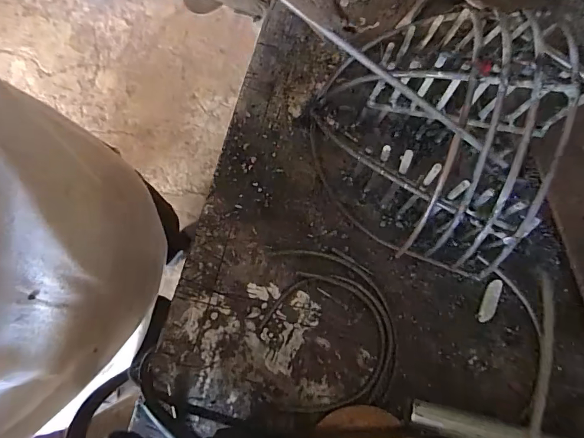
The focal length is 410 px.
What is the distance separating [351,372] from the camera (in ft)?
1.149

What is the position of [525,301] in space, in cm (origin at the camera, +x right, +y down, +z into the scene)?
(20.4, 7.2, 35.7)

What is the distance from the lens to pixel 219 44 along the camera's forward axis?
1451mm

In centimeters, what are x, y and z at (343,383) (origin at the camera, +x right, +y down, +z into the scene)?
(4.3, 14.0, 34.7)

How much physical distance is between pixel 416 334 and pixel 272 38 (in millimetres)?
318

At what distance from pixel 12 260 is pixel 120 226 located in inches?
3.22

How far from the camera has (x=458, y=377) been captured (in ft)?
1.140

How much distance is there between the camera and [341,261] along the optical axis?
14.42 inches

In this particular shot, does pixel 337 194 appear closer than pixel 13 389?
No

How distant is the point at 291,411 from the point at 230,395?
0.053m

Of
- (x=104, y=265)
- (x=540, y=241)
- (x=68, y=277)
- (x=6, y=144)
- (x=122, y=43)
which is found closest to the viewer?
(x=6, y=144)

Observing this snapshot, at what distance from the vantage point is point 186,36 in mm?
1466

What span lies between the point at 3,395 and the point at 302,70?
35.9 cm

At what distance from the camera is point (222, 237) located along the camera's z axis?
374 mm

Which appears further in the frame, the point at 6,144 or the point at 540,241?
the point at 540,241

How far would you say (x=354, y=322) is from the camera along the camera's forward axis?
0.359 meters

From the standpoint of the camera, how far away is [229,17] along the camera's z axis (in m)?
1.466

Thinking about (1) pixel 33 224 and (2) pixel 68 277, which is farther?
(2) pixel 68 277

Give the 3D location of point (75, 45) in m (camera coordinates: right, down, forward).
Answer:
(-0.785, -0.629, 1.476)

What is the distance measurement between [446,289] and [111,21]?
1.566 m

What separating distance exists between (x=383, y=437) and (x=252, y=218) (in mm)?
213

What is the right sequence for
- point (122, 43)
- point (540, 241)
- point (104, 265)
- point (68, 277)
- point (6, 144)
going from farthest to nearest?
point (122, 43) > point (540, 241) > point (104, 265) > point (68, 277) > point (6, 144)

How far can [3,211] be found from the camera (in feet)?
0.717
